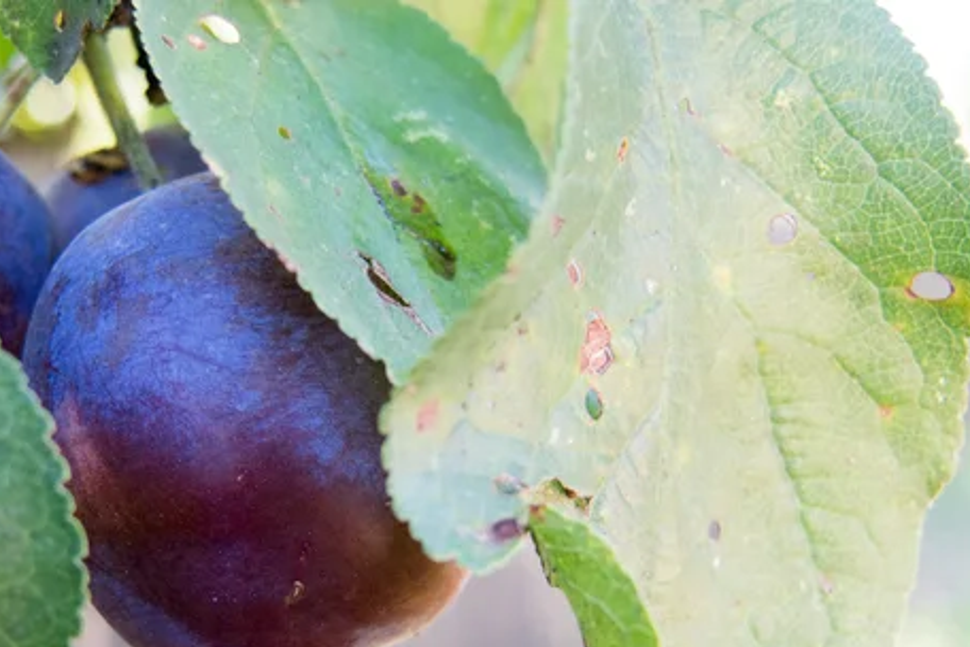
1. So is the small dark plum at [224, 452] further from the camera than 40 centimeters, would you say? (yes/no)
no
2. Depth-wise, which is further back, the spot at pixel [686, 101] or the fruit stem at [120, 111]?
the fruit stem at [120, 111]
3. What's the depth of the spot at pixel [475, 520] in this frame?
14.5 centimeters
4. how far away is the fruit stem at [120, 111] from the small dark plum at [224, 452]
4.4 centimeters
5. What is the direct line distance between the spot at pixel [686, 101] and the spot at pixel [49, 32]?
5.2 centimeters
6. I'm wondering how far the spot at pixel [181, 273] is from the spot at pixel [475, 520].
3.9 centimeters
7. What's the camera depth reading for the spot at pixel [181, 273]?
17.1 centimeters
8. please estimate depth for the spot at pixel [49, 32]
17.3 centimeters
